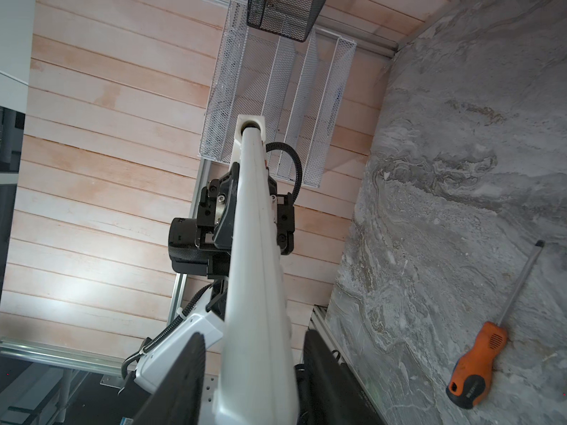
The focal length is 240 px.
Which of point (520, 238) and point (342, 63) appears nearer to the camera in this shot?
point (520, 238)

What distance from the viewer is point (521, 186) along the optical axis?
327 mm

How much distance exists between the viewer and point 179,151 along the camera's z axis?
0.637 metres

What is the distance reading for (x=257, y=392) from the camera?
0.215 ft

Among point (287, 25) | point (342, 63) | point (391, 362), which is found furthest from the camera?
point (342, 63)

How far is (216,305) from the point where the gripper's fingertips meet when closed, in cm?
24.9

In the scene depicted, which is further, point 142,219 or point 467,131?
point 142,219

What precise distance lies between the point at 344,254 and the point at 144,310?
610 mm

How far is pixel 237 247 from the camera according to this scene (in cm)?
10.7

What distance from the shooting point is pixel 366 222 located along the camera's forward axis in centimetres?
61.3

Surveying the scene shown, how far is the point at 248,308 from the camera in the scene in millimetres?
83

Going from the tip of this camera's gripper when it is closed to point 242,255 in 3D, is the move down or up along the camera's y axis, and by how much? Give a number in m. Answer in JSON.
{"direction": "up", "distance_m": 0.032}

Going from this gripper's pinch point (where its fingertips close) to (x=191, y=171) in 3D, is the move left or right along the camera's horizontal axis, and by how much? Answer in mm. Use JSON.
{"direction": "left", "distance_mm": 251}

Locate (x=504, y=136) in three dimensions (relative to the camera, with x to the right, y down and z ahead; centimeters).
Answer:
(28.8, -9.4, 35.7)

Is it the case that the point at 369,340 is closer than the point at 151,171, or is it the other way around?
the point at 369,340

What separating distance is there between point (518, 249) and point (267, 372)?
1.208ft

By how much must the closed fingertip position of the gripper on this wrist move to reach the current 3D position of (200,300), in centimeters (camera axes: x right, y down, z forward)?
(-11.7, 7.9, 26.1)

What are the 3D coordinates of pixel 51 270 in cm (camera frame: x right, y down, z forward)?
(-68.0, 16.0, 61.3)

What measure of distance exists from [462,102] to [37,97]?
96.3 cm

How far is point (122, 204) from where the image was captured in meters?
0.627

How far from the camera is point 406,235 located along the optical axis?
18.95 inches

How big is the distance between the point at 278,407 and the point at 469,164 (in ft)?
1.460

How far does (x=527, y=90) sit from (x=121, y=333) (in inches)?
39.33

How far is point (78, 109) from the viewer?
0.573 meters

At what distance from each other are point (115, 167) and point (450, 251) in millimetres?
770

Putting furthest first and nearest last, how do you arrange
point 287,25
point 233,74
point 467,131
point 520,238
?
point 233,74 > point 287,25 > point 467,131 > point 520,238

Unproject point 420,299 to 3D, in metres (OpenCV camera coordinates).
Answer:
(0.219, 0.133, 0.422)
